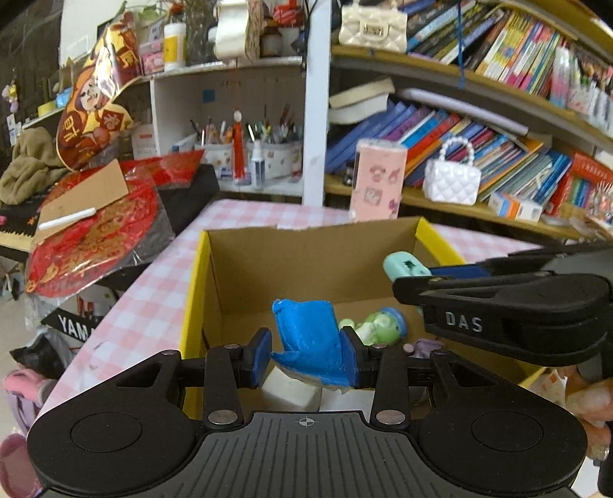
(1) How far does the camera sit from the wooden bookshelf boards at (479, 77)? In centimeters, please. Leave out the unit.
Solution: 38.3
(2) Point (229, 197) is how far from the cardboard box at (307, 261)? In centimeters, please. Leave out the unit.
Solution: 44.5
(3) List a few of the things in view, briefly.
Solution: Books, an open box, a gripper, small white handbags, a checked tablecloth
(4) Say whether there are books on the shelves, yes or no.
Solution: Yes, there are.
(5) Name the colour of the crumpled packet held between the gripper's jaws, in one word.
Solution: Blue
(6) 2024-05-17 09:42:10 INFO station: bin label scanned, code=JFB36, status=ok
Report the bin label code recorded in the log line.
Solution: The bin label code is JFB36.
